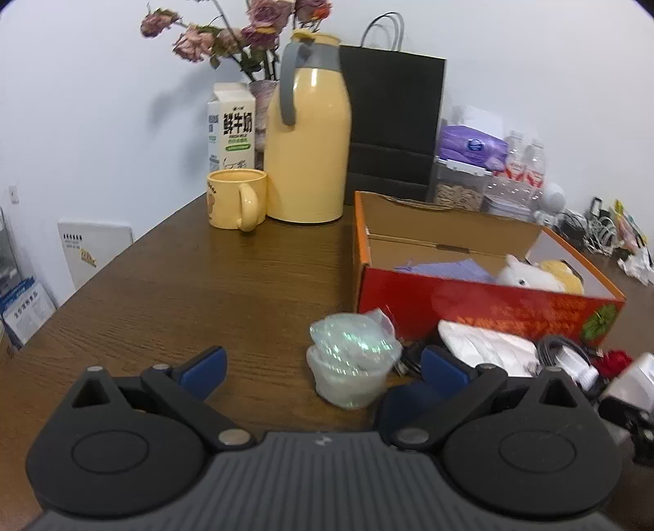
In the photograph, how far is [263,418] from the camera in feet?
0.614

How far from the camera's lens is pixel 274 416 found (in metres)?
0.190

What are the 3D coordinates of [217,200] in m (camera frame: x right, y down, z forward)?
(-0.161, -0.109, 0.429)

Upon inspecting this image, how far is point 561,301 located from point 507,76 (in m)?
0.612

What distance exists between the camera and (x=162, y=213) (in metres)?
0.786

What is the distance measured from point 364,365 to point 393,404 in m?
0.031

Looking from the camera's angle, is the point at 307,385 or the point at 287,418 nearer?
the point at 287,418

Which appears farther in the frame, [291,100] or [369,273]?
[291,100]

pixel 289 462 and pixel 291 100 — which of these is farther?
pixel 291 100

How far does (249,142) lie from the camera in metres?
0.529

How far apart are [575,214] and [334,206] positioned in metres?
0.654

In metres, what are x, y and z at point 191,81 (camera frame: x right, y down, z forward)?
(-0.334, -0.481, 0.603)

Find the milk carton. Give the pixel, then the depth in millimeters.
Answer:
(231,127), 493 millimeters

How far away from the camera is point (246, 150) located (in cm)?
53.3

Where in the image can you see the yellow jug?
(309,139)

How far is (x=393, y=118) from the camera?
1.715 feet

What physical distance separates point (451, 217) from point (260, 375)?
1.179ft

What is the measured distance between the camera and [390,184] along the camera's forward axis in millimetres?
582

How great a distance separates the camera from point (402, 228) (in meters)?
0.448
